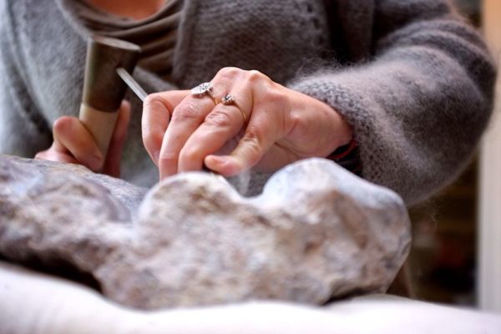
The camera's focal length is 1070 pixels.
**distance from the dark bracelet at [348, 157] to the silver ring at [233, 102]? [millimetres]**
111 millimetres.

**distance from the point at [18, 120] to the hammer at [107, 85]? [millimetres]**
249 millimetres.

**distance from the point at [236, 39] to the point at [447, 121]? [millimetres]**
184 millimetres.

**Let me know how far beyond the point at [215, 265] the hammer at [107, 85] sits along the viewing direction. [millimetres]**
280 millimetres.

